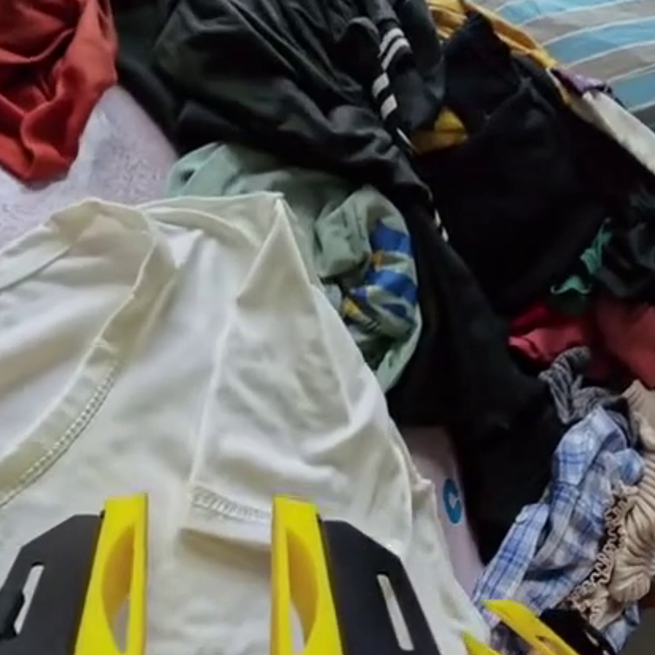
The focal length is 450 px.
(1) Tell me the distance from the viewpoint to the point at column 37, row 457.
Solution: 8.2 inches or so.
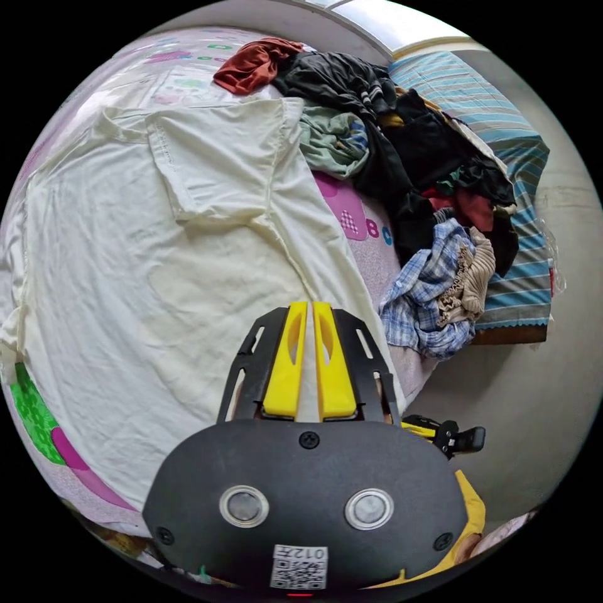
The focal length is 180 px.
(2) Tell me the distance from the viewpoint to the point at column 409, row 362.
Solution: 20.6 inches or so.
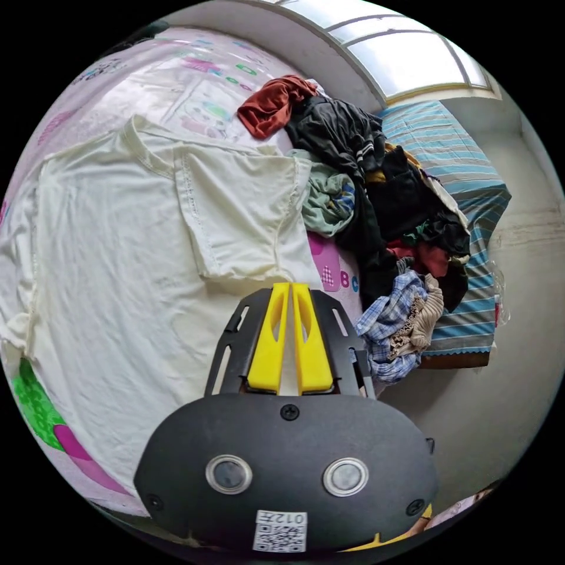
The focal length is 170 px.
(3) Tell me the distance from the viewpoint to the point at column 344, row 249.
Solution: 23.5 inches or so.
